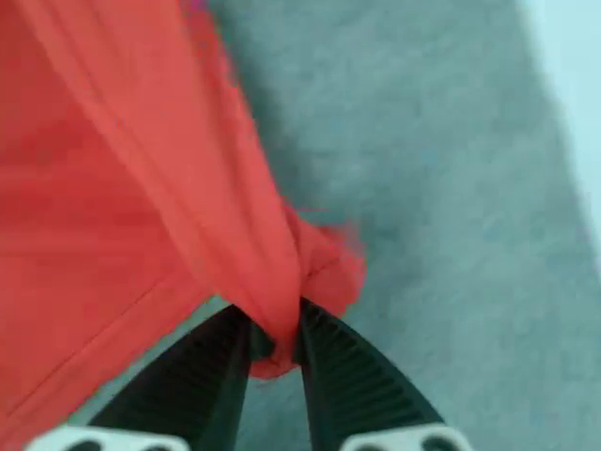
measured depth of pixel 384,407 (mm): 85
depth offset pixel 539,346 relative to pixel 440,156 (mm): 71
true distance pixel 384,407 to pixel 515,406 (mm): 299
